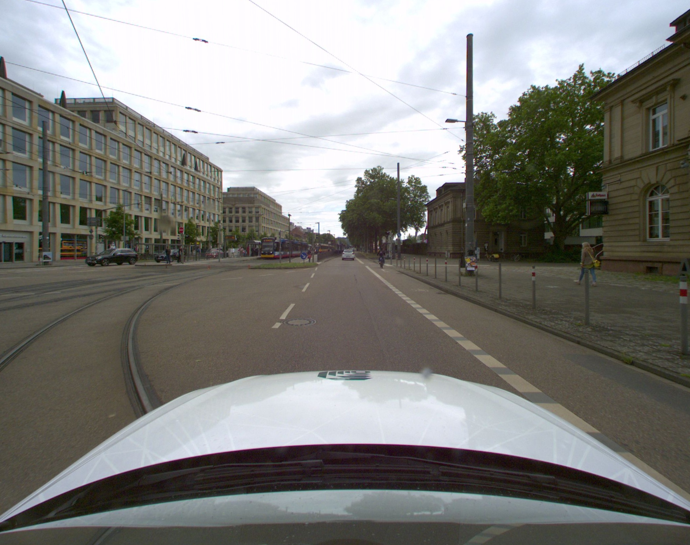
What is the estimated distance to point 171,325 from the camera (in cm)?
658

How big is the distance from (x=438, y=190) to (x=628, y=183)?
3836cm

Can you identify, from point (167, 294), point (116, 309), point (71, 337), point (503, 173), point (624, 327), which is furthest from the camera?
point (503, 173)

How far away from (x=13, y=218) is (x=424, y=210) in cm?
6293

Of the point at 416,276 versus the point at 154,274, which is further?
the point at 154,274

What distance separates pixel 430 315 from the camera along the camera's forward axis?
26.1ft

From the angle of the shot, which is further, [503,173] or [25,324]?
[503,173]

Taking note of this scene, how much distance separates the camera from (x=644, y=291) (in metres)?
10.8

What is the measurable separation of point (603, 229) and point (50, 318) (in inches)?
971

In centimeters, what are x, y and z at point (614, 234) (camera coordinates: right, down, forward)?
(1504, -213, 1812)

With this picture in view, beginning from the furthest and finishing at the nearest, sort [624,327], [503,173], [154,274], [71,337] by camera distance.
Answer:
[503,173] → [154,274] → [624,327] → [71,337]

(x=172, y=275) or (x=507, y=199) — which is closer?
(x=172, y=275)

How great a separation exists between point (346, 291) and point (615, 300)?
8.22 m

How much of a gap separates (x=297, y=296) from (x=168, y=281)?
342 inches

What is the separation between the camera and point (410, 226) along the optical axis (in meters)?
68.7

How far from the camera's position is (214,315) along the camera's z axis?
7535mm

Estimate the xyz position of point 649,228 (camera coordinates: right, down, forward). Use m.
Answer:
(15.30, -2.20, 16.35)

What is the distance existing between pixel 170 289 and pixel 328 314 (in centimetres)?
809

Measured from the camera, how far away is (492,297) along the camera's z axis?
34.2 ft

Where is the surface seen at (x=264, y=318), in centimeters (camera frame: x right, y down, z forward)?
(-185, 101, 734)

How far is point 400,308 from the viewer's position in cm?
884

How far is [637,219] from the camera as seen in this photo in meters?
16.7

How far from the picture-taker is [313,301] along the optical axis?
10.1m
